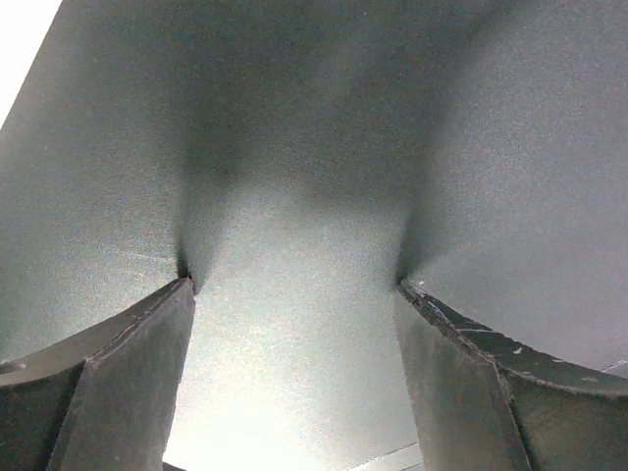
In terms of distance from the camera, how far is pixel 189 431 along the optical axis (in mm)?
224

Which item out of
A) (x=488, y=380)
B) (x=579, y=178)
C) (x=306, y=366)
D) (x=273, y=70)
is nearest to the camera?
(x=488, y=380)

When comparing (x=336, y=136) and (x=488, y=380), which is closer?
(x=488, y=380)

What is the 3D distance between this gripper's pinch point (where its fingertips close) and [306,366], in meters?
0.05

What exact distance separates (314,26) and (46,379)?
8.5cm

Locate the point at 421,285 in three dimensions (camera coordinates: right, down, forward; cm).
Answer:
(3.7, 1.7, 15.0)

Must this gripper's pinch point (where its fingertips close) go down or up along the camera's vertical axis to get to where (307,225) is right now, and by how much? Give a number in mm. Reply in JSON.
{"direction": "up", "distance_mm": 22}

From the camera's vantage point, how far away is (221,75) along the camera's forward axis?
9.8 cm

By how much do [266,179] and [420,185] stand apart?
44 millimetres

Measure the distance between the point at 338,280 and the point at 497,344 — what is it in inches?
2.56

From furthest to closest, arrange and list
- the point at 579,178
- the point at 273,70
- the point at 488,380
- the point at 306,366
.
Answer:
the point at 306,366
the point at 579,178
the point at 273,70
the point at 488,380

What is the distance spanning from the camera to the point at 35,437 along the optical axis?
2.29 inches

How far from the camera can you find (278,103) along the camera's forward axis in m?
0.10

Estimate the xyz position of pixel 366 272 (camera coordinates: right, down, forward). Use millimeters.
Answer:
(18, 12, 145)

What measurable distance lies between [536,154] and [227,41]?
85mm

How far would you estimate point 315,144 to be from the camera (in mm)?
112

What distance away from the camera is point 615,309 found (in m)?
0.16

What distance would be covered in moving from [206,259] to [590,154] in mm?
115

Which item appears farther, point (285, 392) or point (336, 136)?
point (285, 392)

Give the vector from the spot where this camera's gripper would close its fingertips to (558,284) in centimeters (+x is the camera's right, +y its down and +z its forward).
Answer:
(9.4, -0.2, 0.3)

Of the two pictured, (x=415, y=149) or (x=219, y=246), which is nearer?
(x=415, y=149)

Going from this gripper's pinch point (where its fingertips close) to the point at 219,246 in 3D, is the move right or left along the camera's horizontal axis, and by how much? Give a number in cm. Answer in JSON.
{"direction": "left", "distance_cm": 2.2}

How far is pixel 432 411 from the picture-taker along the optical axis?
0.11 m

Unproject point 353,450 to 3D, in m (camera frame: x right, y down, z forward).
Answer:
(0.023, 0.124, 0.244)

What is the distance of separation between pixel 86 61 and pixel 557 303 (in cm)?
16.9

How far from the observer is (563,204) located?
128 millimetres

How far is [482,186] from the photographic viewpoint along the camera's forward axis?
0.12 m
